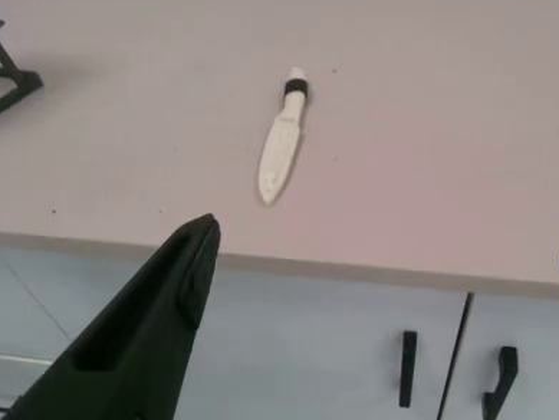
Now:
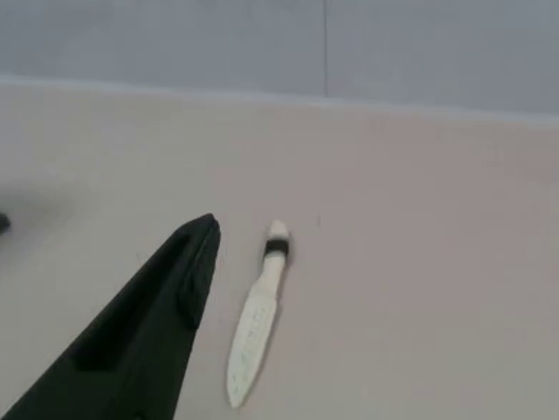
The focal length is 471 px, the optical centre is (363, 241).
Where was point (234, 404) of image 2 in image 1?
[267, 200]
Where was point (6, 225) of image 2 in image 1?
[39, 85]
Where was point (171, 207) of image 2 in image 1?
[193, 65]
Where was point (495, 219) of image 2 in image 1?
[508, 63]
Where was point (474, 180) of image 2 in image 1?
[487, 35]
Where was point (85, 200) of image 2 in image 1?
[110, 63]
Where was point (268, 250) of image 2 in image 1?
[288, 90]
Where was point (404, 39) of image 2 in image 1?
out of view
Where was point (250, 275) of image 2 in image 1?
[273, 109]
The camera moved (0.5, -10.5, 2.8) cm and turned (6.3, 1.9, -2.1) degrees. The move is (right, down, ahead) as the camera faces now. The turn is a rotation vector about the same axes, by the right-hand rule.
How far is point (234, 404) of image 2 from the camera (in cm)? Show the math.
In image 1: (267, 200)
Lens distortion: small
Corrected for the turn = (267, 200) rotated by (-6.3, -1.9, 2.1) degrees = (252, 248)
Shift in y = 248 - 404 = -156 px
Pixels from centre = 248 - 241 = 7 px
Depth = (focal length · move down - pixels from centre · move ahead) / shift = (471 · (-10.5) - 7 · 2.8) / (-156) = (-4945.5 - 19.6) / (-156) = -4965.1 / (-156) = 31.8 cm
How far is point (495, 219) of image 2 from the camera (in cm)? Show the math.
In image 1: (508, 63)
Lens distortion: small
Corrected for the turn = (508, 63) rotated by (-6.3, -1.9, 2.1) degrees = (492, 126)
Shift in y = 126 - 219 = -93 px
Pixels from centre = 126 - 241 = -115 px
Depth = (focal length · move down - pixels from centre · move ahead) / shift = (471 · (-10.5) - (-115) · 2.8) / (-93) = (-4945.5 - (-322)) / (-93) = -4623.5 / (-93) = 49.7 cm
